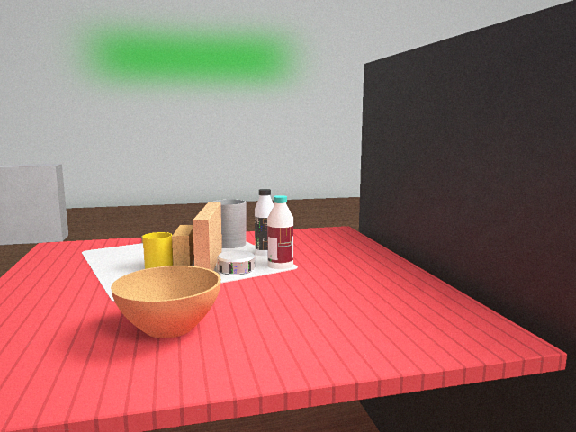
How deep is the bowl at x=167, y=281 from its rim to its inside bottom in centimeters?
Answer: 7.7
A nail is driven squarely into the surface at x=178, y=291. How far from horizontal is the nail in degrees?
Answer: 32
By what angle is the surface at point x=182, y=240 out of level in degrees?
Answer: 88
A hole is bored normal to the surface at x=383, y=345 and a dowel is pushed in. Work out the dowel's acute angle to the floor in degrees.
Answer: 90
